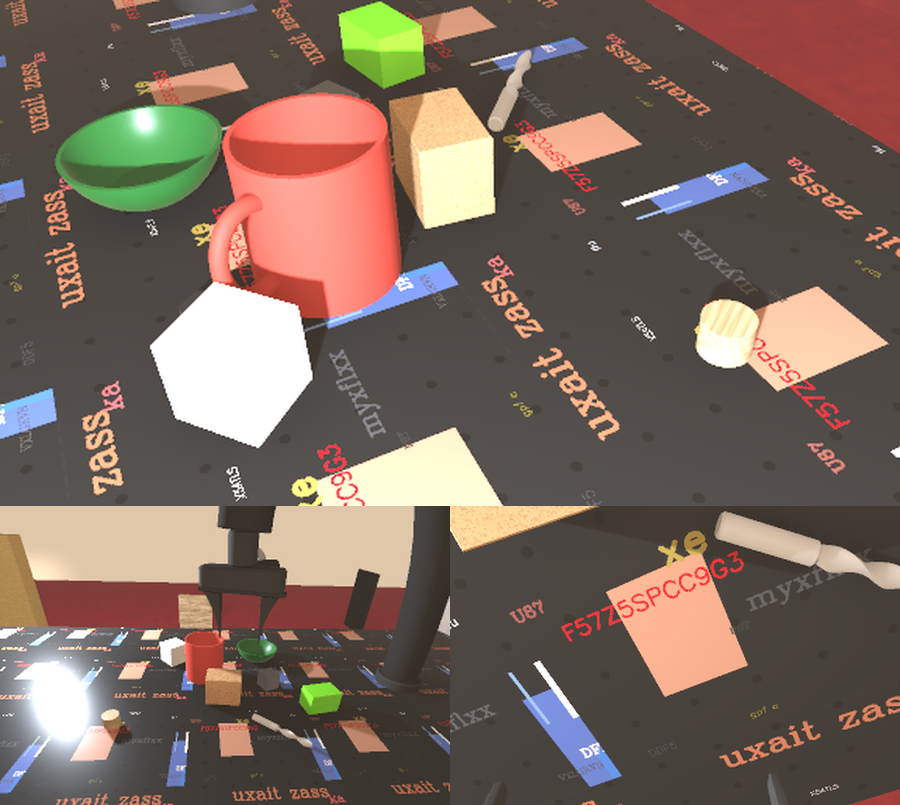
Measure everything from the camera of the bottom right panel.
the drill bit lateral position vs fingertips:
Right 2.9 inches.
axial distance tip to the drill bit:
5.8 inches.
